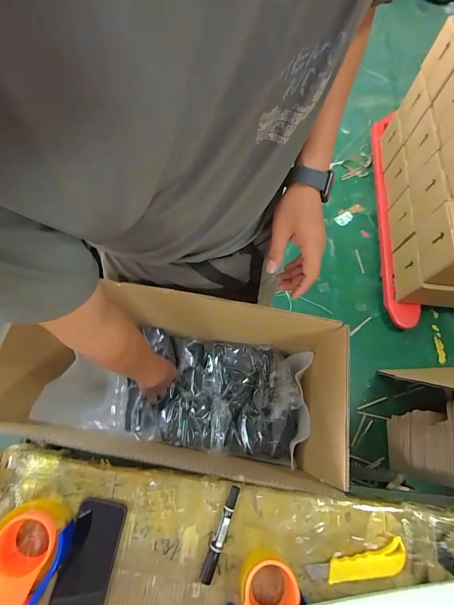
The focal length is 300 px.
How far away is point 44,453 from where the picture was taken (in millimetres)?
551

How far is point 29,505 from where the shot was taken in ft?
1.645

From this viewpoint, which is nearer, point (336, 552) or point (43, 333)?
point (336, 552)

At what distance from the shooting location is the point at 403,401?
1.273 metres

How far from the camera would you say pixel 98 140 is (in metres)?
0.198

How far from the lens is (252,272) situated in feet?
1.935

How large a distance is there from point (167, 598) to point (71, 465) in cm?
26.5

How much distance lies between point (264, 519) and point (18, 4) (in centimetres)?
65.1

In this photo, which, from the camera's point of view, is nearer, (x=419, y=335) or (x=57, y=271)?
(x=57, y=271)

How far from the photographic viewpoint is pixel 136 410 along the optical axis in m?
0.654

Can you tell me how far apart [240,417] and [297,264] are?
39.7 cm

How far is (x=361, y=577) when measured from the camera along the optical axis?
475 millimetres

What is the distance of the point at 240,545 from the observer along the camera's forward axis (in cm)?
50.4

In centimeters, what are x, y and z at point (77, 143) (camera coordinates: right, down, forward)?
(-9.7, -10.3, 19.4)

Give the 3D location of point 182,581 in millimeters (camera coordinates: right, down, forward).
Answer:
(-72, 454, 489)

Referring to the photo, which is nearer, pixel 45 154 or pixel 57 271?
pixel 45 154

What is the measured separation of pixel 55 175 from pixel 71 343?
0.211m

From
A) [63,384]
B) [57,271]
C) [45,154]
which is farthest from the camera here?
[63,384]

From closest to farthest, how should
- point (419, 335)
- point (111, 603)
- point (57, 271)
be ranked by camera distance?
point (57, 271)
point (111, 603)
point (419, 335)

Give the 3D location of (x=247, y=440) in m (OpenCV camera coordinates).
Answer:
(0.045, 0.303, 0.660)

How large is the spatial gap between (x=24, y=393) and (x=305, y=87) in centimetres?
61.7

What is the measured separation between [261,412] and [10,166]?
2.092 feet

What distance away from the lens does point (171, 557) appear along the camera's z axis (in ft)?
1.642
